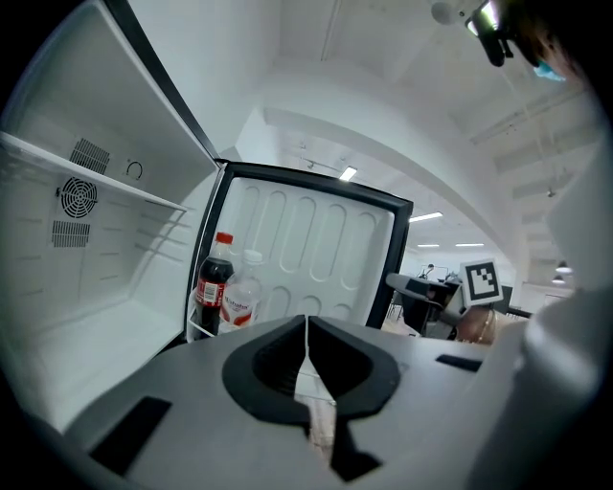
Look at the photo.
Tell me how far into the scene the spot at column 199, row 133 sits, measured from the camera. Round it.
Its depth is about 0.19 m.
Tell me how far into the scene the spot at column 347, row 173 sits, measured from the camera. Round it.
Its depth is about 2.87 m.
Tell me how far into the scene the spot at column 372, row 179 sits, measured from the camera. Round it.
Its depth is about 3.34 m.
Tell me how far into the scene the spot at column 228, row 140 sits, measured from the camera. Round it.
Its depth is about 0.78 m.
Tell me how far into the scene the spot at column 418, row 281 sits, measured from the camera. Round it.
Its depth is about 0.19 m.
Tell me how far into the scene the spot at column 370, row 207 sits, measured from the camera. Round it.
Its depth is about 0.26 m.
